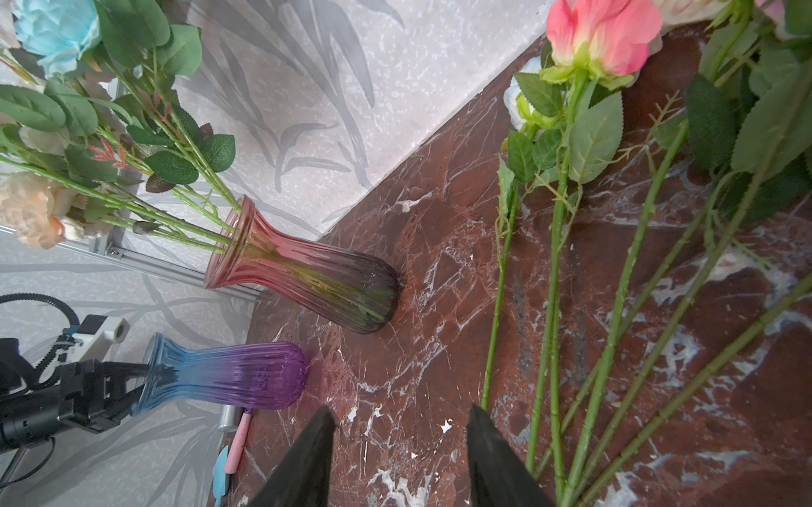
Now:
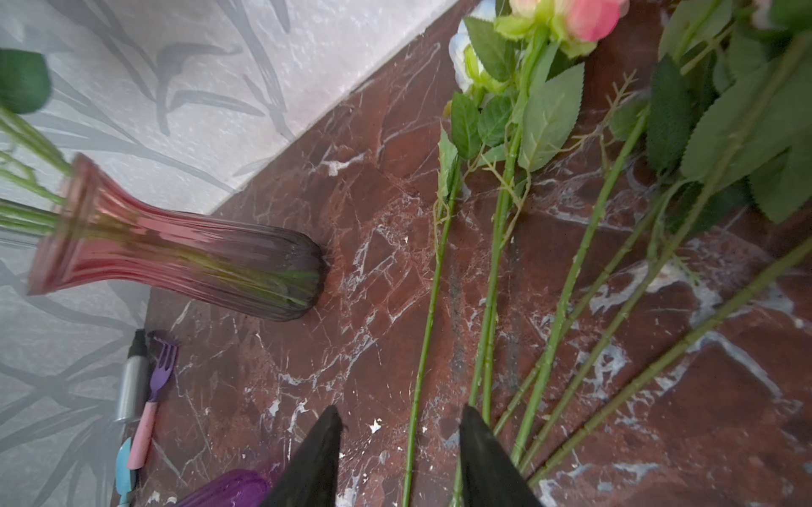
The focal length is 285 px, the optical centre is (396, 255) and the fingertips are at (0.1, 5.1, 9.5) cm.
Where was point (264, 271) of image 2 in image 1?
[352, 286]
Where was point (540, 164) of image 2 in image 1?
[591, 177]
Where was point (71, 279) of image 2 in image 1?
[231, 277]
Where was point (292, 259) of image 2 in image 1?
[374, 277]
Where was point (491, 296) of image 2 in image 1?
[553, 293]
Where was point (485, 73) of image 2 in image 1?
[535, 112]
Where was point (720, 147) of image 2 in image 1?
[765, 140]
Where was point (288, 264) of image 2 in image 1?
[371, 281]
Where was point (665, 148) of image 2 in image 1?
[711, 148]
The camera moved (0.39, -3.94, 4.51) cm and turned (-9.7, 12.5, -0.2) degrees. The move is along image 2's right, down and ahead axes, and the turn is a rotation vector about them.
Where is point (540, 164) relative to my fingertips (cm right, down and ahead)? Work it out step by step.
Same point in image 1: (591, 177)
Lens distortion: small
Corrected for the turn = (591, 177) rotated by (9.7, -12.5, 0.2) degrees = (519, 135)
Disparity in y = 135 - 164 = -29 px
Pixels from centre = 135 - 255 = -120 px
Depth = (focal length * move down - pixels from centre * move ahead) / disparity = (285 * (-3.94) - (-120) * 4.51) / (-29) = (-1122.9 - (-541.2)) / (-29) = -581.7 / (-29) = 20.1 cm
Right of the camera ≈ 10.2 cm
Down from the camera ≈ -5.9 cm
Offset = (right, down, depth) - fingertips = (10.2, -5.9, 20.1) - (0.1, 5.1, 9.5) = (10.1, -11.0, 10.6) cm
Would the fingertips close on that exact spot? no
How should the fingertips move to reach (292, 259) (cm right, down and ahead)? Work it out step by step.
Same point in image 1: (374, 277)
Lens distortion: small
Corrected for the turn = (374, 277) rotated by (9.7, -12.5, 0.2) degrees = (309, 228)
Disparity in y = 228 - 259 = -31 px
Pixels from centre = 228 - 255 = -27 px
Depth = (focal length * move down - pixels from centre * move ahead) / disparity = (285 * (-3.94) - (-27) * 4.51) / (-31) = (-1122.9 - (-121.77)) / (-31) = -1001.13 / (-31) = 32.3 cm
Right of the camera = (x - centre x) * depth / focal length = (292 - 396) * 32.3 / 285 = -11.8 cm
Down from the camera = (y - centre y) * depth / focal length = (259 - 255) * 32.3 / 285 = 0.5 cm
Offset = (right, down, depth) - fingertips = (-11.8, 0.5, 32.3) - (0.1, 5.1, 9.5) = (-11.9, -4.6, 22.8) cm
Would the fingertips close on that exact spot? no
